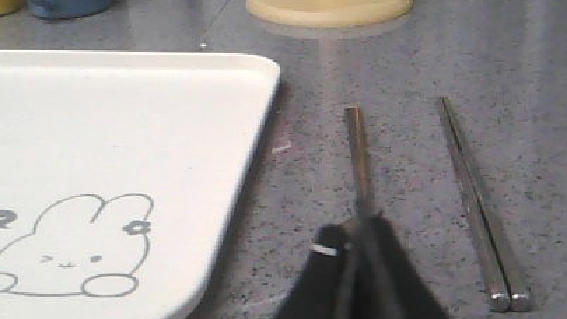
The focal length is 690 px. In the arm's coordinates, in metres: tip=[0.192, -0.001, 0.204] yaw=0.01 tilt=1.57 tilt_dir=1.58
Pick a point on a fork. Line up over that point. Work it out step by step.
Fork: pixel (357, 158)
Going straight down, the gripper lands: below the image
Offset right in the image ~ -0.001 m
Offset up in the image ~ 0.217 m
Image right, in the arm's axes = (cos(yaw), sin(yaw)) = (cos(0.01), sin(0.01)) = (1.000, 0.010)
Image up, in the arm's axes = (-sin(yaw), cos(yaw)) = (-0.010, 1.000)
Move = offset right * image right + offset up * image up = -0.001 * (1.000, 0.010) + 0.217 * (-0.010, 1.000) = (-0.003, 0.217) m
Target = tip + move = (0.192, -0.001) + (-0.003, 0.217) = (0.189, 0.216) m
Length of the move = sqrt((-0.003)**2 + 0.217**2) = 0.217 m
Lined up to begin with (within 0.02 m)? 0.217 >= 0.02, so no
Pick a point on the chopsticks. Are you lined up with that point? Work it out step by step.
Chopsticks: pixel (478, 204)
Going straight down, the gripper lands: below the image
Offset right in the image ~ 0.052 m
Offset up in the image ~ 0.170 m
Image right, in the arm's axes = (cos(yaw), sin(yaw)) = (cos(0.01), sin(0.01)) = (1.000, 0.010)
Image up, in the arm's axes = (-sin(yaw), cos(yaw)) = (-0.010, 1.000)
Move = offset right * image right + offset up * image up = 0.052 * (1.000, 0.010) + 0.170 * (-0.010, 1.000) = (0.050, 0.171) m
Target = tip + move = (0.192, -0.001) + (0.050, 0.171) = (0.242, 0.170) m
Length of the move = sqrt(0.050**2 + 0.171**2) = 0.178 m
Lined up (within 0.02 m)? 0.178 >= 0.02, so no
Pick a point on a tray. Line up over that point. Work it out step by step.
Tray: pixel (69, 172)
Going straight down, the gripper lands: below the image
Offset right in the image ~ -0.142 m
Offset up in the image ~ 0.204 m
Image right, in the arm's axes = (cos(yaw), sin(yaw)) = (cos(0.01), sin(0.01)) = (1.000, 0.010)
Image up, in the arm's axes = (-sin(yaw), cos(yaw)) = (-0.010, 1.000)
Move = offset right * image right + offset up * image up = -0.142 * (1.000, 0.010) + 0.204 * (-0.010, 1.000) = (-0.144, 0.203) m
Target = tip + move = (0.192, -0.001) + (-0.144, 0.203) = (0.048, 0.202) m
Length of the move = sqrt((-0.144)**2 + 0.203**2) = 0.249 m
Lined up to begin with (within 0.02 m)? 0.249 >= 0.02, so no
